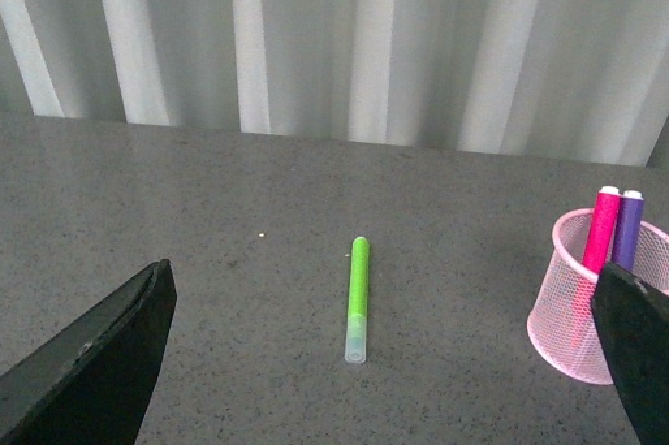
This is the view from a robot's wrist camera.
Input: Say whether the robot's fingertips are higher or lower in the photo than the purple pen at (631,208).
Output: Lower.
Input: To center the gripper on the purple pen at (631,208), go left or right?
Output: Right.
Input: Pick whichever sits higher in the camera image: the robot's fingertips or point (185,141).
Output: Point (185,141).
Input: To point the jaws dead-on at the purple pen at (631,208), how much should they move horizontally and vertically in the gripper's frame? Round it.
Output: Right 0.20 meters / down 0.13 meters.
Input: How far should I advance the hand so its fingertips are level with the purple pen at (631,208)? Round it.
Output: 0.22 meters.
